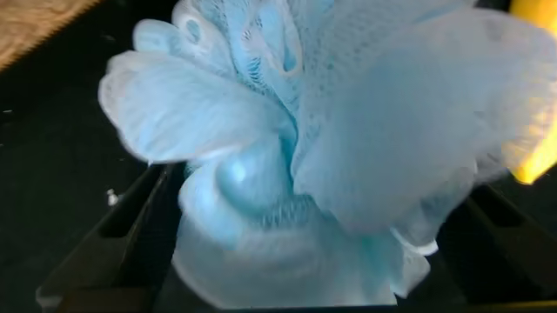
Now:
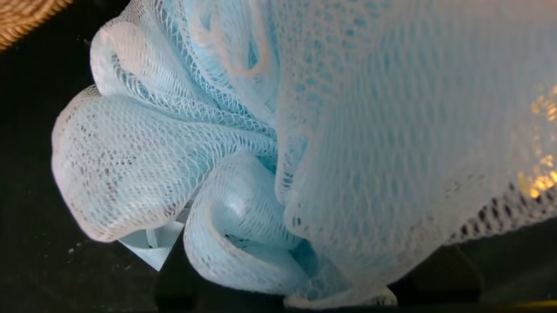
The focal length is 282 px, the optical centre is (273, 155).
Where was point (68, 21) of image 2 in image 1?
[95, 16]
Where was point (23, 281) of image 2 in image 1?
[46, 262]
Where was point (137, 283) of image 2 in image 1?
hidden
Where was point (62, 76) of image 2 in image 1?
[88, 67]
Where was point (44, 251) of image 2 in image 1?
[67, 233]
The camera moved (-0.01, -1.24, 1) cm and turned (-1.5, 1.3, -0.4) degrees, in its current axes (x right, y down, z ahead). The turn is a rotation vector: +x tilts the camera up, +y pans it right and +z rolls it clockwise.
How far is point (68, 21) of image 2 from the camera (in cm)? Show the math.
Match in image 1: (95, 16)
Lens distortion: small
Without the rotation = (95, 16) rotated by (1.5, -1.3, 0.4) degrees = (84, 3)
Disparity in y = 3 - 21 = -18 px
Pixels from centre = 3 - 155 = -152 px
Depth = (focal length · move down - pixels from centre · move ahead) / disparity = (282 · (-1.24) - (-152) · 1) / (-18) = (-349.68 - (-152)) / (-18) = -197.68 / (-18) = 11.0 cm
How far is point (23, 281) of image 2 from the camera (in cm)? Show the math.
Match in image 1: (46, 262)
Lens distortion: small
Without the rotation = (46, 262) rotated by (1.5, -1.3, 0.4) degrees = (37, 254)
Disparity in y = 254 - 281 = -27 px
Pixels from centre = 254 - 155 = 99 px
Depth = (focal length · move down - pixels from centre · move ahead) / disparity = (282 · (-1.24) - 99 · 1) / (-27) = (-349.68 - 99) / (-27) = -448.68 / (-27) = 16.6 cm
